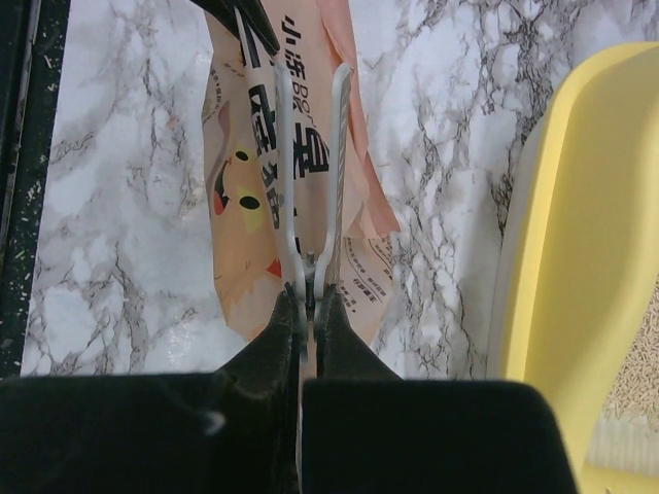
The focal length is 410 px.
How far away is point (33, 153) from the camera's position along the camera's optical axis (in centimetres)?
32.3

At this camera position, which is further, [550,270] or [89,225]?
[89,225]

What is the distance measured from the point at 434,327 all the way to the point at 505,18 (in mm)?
276

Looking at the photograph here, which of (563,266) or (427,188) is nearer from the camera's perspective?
(563,266)

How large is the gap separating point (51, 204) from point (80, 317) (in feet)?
0.304

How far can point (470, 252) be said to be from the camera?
0.340 meters

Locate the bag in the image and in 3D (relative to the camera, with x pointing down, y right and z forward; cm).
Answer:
(247, 207), at (-2.3, -4.6, 21.9)

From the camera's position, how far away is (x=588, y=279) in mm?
219

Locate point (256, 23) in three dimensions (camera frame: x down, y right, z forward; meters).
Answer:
(-0.093, -0.031, 0.165)

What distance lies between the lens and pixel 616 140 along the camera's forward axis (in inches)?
8.63

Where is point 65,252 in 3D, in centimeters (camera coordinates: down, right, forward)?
(0.3, -21.1, 31.6)

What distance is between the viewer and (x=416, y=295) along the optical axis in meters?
0.335

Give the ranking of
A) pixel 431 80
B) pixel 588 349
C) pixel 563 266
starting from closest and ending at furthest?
pixel 588 349, pixel 563 266, pixel 431 80

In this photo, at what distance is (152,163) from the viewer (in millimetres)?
324

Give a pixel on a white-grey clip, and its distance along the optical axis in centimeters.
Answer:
(287, 156), 13.8 centimeters

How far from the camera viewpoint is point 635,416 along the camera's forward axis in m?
0.339

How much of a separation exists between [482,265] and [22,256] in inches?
14.79

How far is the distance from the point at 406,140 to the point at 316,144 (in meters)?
0.166

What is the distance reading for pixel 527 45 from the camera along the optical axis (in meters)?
0.351
